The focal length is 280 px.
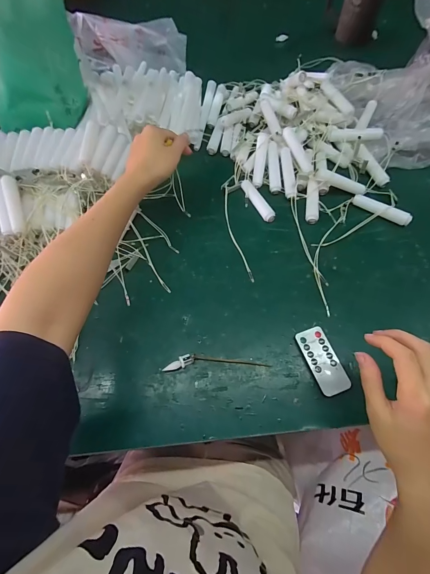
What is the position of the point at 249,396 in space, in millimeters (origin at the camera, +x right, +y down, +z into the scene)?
(44, 138, 352)

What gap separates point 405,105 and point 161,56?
20.11 inches

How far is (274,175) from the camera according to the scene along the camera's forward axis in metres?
0.483

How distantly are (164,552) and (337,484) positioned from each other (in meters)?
0.466

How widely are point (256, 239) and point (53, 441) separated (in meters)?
0.361

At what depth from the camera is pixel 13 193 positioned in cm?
42.1

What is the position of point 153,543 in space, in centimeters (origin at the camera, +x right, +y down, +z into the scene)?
(-5.6, 23.4, 25.5)

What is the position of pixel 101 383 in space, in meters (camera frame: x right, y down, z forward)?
(-0.150, 0.127, 0.369)

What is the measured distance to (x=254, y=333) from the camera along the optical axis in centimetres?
38.7

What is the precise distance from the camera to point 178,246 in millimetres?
452

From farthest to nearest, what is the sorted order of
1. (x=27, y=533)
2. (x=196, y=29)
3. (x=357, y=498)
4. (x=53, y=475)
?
(x=196, y=29)
(x=357, y=498)
(x=53, y=475)
(x=27, y=533)

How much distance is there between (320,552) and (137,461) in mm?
381

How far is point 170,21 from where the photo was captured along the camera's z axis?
2.460ft

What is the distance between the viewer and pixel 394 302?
0.403 metres

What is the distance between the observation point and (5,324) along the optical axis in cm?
22.7

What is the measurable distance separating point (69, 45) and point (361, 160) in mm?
539

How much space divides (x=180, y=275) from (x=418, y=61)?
611 millimetres

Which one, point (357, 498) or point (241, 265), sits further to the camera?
point (357, 498)

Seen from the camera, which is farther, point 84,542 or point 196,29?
point 196,29

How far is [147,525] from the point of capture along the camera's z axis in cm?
28.2

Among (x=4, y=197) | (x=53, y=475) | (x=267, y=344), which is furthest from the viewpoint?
(x=4, y=197)

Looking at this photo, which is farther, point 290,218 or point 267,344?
point 290,218

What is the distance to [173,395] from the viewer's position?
1.166 ft
